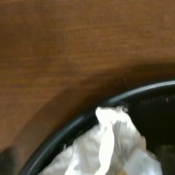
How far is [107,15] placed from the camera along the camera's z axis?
197 millimetres

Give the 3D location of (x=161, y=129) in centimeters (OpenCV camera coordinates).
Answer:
(6.9, 3.9, 18.3)

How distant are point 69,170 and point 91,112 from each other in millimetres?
51

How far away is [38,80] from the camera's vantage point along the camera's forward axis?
0.198 m

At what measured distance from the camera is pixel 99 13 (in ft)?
0.649

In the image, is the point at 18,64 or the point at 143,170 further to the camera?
the point at 18,64

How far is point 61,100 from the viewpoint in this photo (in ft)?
0.641

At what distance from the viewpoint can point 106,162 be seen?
0.155m

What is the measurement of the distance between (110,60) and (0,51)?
0.370 feet

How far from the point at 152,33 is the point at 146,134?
0.098 m

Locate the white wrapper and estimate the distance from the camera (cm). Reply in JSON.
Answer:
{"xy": [101, 155], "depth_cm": 15.4}

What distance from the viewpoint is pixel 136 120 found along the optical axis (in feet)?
0.608

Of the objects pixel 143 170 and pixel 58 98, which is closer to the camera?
pixel 143 170

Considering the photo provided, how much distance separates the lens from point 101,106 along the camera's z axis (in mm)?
171

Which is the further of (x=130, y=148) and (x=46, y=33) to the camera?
(x=46, y=33)

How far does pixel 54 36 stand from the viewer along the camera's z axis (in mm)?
200

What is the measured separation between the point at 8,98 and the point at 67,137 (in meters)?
0.074

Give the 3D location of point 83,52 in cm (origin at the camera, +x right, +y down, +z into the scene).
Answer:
(-0.4, -3.5, 19.7)
